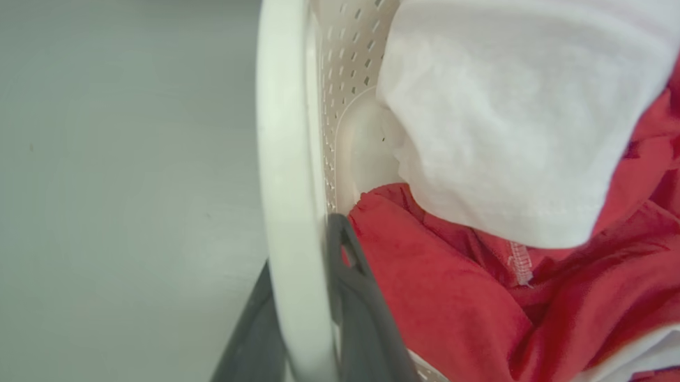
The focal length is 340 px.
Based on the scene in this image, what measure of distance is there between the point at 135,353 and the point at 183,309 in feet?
0.148

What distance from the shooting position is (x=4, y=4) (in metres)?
0.250

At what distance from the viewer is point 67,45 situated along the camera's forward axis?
0.251m

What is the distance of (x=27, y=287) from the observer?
0.720 ft

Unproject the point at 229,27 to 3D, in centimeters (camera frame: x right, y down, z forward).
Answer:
(-8.6, -12.7, 26.6)

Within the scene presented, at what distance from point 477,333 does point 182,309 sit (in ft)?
0.639

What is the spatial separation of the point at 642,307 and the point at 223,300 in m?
0.232

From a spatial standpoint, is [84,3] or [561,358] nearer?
[561,358]

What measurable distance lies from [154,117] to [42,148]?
3.44 inches

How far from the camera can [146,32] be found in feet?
0.856

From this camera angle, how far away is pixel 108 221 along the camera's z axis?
9.24 inches

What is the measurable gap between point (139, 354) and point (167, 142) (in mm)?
156

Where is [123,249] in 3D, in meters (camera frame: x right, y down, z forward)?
(-0.158, 0.042, 0.233)

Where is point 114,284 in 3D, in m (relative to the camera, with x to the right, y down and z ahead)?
(-0.162, 0.067, 0.228)

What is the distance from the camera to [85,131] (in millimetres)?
244

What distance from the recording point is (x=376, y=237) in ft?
0.546

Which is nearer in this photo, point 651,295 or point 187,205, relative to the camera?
point 651,295

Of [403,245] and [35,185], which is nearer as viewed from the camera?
[403,245]

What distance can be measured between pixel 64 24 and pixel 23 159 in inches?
4.40

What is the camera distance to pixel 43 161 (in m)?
0.236

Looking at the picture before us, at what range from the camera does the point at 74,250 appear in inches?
8.99
